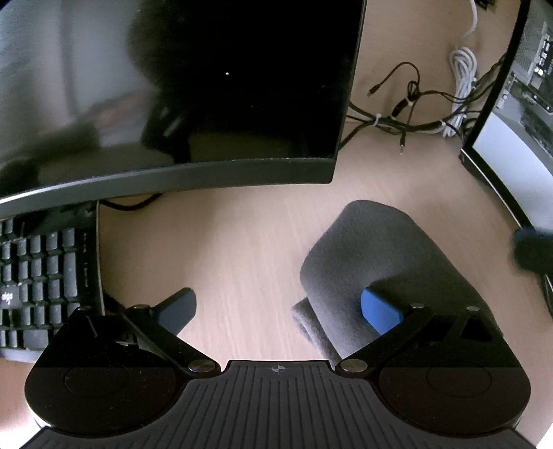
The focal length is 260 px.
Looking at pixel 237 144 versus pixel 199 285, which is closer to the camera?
pixel 237 144

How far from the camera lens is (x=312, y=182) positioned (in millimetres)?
157

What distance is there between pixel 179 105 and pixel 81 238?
0.431ft

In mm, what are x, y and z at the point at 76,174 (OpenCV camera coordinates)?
(-118, -32, 116)

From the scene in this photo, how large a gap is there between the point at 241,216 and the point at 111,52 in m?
0.187

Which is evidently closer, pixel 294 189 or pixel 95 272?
pixel 95 272

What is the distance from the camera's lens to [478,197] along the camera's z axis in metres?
0.320

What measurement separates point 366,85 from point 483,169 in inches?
9.90

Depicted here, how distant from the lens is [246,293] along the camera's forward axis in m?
0.202

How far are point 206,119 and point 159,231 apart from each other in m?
0.146

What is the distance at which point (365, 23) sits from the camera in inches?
9.44

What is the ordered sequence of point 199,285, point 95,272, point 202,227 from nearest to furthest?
point 95,272 < point 199,285 < point 202,227

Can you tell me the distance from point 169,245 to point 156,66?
162 mm

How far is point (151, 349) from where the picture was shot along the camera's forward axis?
0.231ft

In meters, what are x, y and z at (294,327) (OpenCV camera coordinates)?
(0.014, 0.075, 0.189)

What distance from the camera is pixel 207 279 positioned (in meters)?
0.205

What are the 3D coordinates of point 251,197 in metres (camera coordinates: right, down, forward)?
(-0.027, -0.033, 0.264)

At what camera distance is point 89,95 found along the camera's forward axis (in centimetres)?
9.0

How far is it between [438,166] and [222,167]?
365 mm

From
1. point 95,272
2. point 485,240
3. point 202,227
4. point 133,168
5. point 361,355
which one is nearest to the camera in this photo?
point 361,355

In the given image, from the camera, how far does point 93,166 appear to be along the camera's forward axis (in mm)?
117

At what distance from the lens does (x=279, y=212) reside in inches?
10.08

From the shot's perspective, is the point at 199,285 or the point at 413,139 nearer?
the point at 199,285
